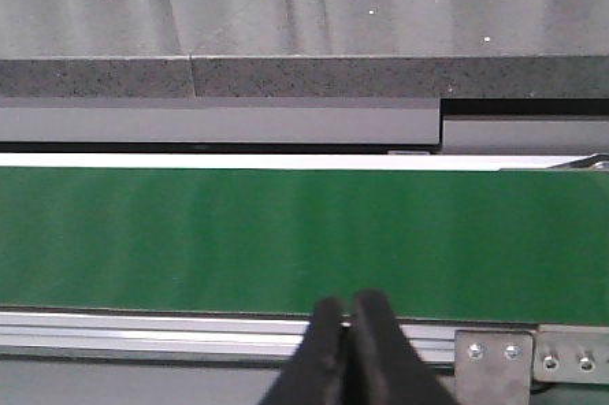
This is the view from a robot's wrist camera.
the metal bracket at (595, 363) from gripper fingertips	20 cm
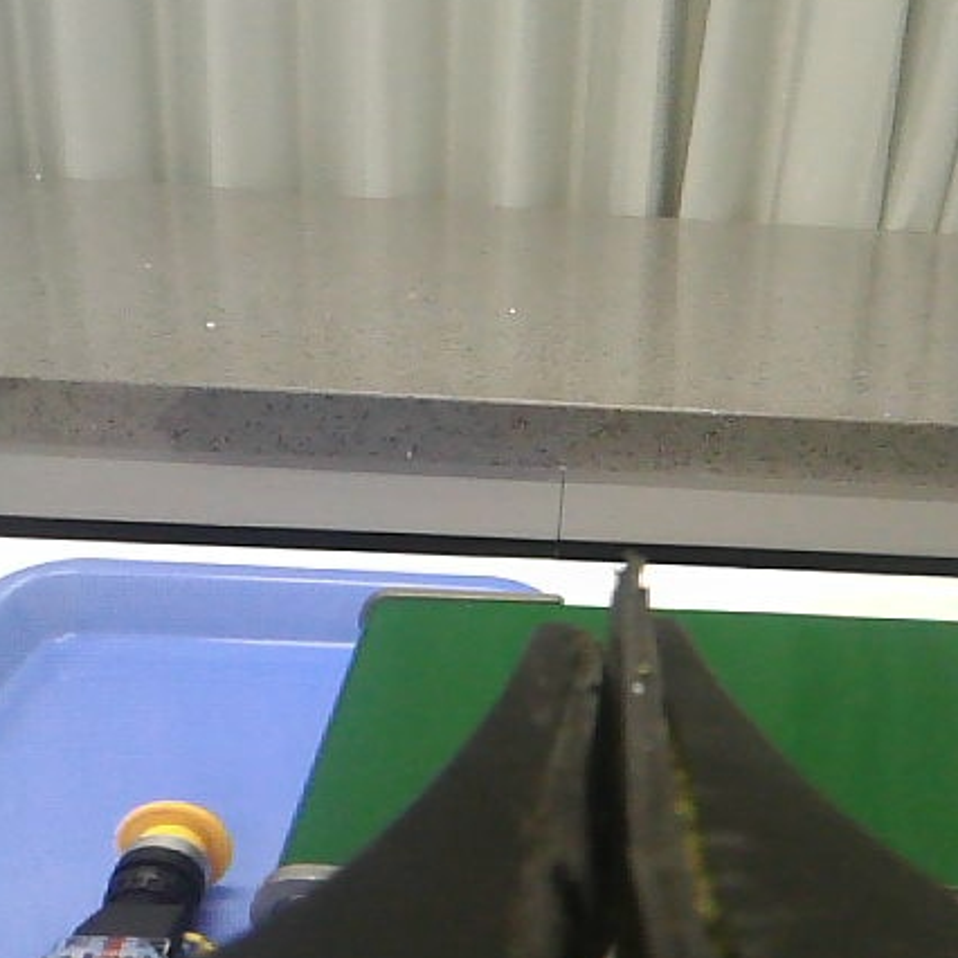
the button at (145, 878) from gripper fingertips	28 cm
